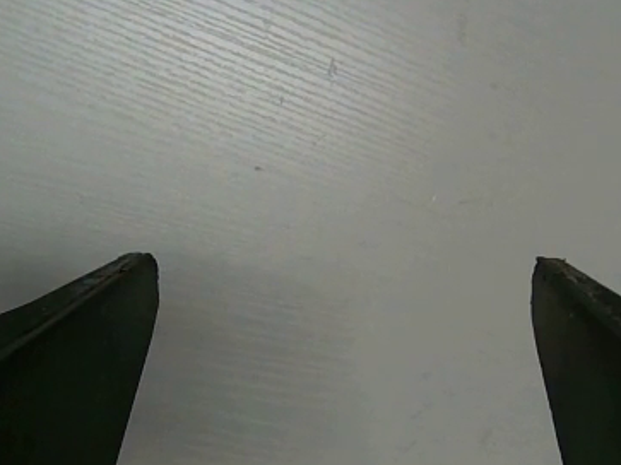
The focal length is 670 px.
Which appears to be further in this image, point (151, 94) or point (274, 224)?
point (274, 224)

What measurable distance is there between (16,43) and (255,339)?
144 mm

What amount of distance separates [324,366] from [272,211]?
0.072m

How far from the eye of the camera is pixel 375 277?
29.6 cm

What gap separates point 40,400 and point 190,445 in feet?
0.615

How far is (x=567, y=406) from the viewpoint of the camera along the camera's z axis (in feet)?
0.399

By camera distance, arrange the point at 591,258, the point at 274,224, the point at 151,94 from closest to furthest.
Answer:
the point at 151,94 → the point at 274,224 → the point at 591,258

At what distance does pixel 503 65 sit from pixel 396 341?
0.136 meters

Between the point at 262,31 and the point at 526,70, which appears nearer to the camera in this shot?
the point at 262,31

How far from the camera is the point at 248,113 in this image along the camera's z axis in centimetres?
26.9

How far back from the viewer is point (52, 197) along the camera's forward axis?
0.252 metres

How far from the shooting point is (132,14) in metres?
0.251

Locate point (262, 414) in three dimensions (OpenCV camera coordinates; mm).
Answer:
(-20, 76, 289)

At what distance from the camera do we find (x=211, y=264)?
27.3cm

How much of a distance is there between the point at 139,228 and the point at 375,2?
0.439ft

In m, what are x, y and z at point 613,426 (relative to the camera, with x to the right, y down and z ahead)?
(0.045, 0.029, 0.098)

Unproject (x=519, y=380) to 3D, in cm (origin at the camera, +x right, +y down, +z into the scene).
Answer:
(10.3, 7.3, 32.7)

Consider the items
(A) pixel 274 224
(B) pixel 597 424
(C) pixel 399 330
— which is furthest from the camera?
(C) pixel 399 330

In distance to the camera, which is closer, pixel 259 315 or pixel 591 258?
pixel 259 315

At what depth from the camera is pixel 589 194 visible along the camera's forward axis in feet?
1.068

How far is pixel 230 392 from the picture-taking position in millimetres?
283

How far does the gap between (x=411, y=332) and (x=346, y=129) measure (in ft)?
0.317

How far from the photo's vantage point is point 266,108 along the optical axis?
271mm
